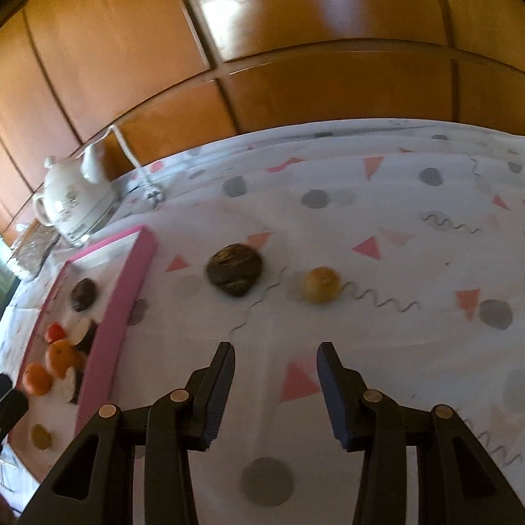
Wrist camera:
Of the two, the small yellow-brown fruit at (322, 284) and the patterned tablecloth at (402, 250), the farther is the patterned tablecloth.
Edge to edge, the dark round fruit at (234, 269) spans 41 mm.
